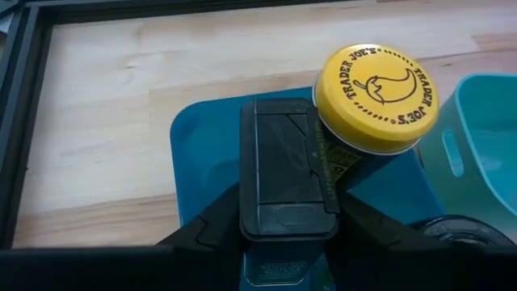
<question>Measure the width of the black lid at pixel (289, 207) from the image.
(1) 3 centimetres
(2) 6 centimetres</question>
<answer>(1)</answer>
